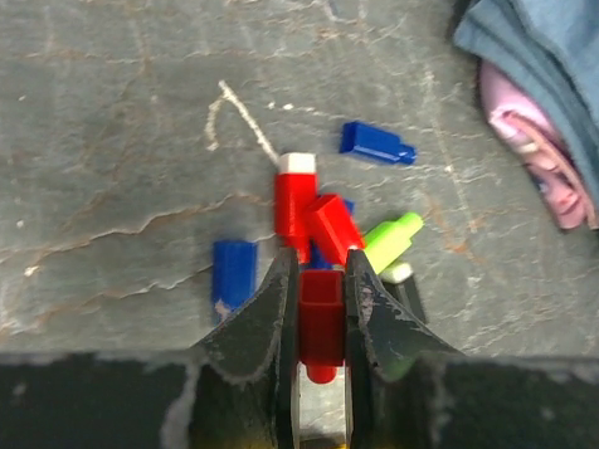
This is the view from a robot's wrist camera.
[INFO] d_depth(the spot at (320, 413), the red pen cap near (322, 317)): 0.090m
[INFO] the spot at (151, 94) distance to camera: 0.165m
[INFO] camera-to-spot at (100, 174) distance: 0.159m
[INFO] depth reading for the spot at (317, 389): 0.201m
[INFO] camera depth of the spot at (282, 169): 0.182m
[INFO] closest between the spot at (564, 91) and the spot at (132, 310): the spot at (132, 310)
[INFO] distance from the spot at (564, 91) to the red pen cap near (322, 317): 0.179m
